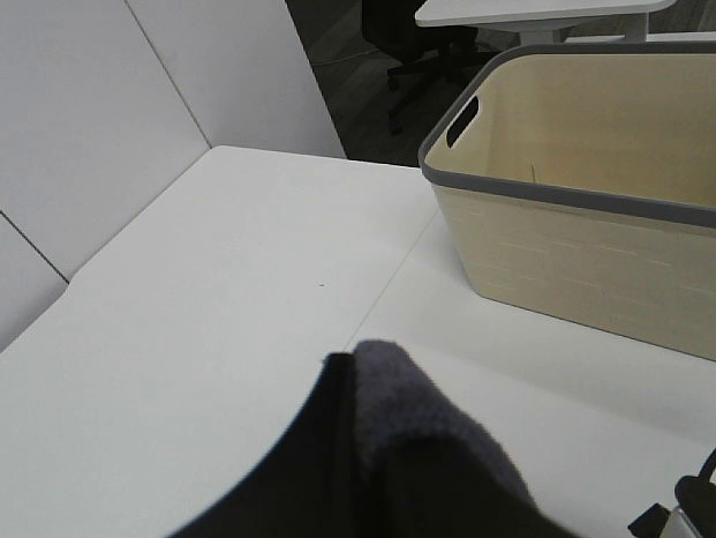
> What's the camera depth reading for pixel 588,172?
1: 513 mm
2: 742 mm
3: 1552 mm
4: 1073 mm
2
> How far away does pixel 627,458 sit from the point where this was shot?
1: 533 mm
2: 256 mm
1
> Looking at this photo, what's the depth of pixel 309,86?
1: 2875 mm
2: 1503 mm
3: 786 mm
2
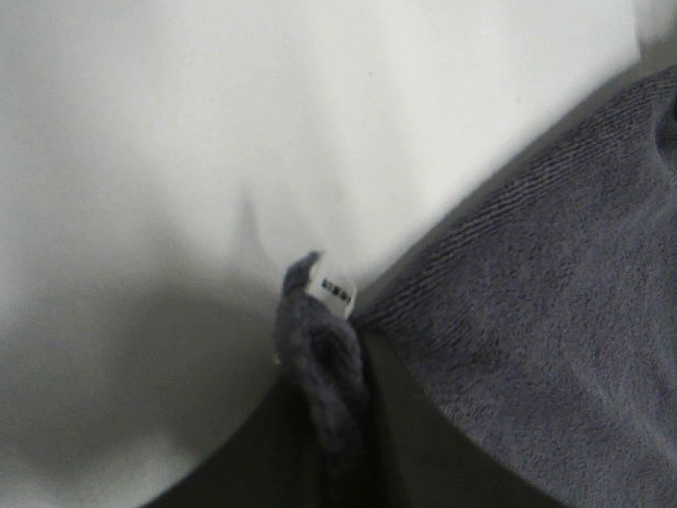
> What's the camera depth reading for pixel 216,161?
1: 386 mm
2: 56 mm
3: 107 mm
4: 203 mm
3
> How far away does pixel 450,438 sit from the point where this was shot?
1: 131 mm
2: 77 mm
2
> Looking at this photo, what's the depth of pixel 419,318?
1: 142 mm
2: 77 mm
1
